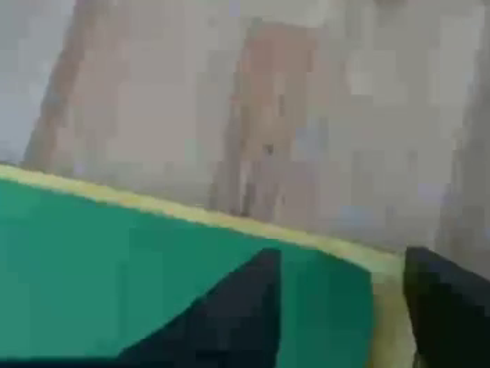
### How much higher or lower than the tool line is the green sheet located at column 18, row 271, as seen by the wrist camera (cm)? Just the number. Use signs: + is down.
1.4

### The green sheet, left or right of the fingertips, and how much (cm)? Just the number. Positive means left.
9.9

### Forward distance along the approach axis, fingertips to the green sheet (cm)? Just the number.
2.3

